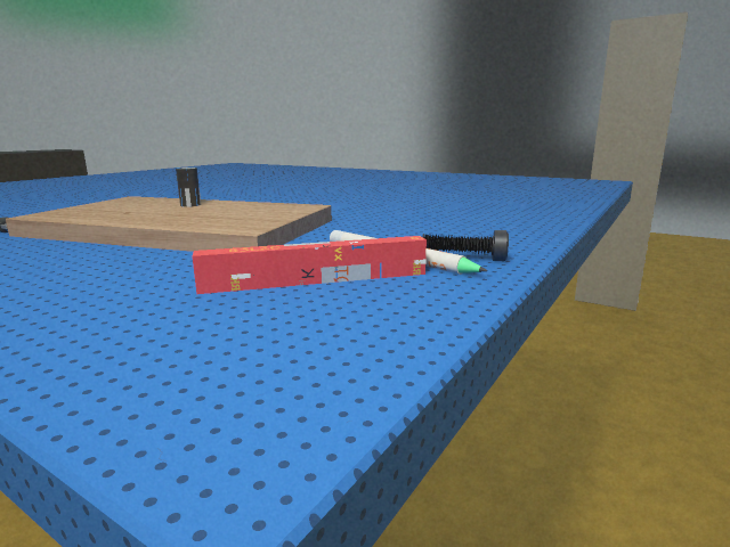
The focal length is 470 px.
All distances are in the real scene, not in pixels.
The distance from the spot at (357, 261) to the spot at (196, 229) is 12.8 centimeters.
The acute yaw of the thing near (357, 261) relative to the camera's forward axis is 76 deg.
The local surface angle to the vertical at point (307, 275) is 0 deg.
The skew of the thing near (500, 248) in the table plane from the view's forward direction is 78 deg.
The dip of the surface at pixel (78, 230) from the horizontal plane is 90 deg.
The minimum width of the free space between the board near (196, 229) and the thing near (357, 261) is 5.3 centimeters.
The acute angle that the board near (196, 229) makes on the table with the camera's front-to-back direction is 72 deg.
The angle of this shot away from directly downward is 73 deg.
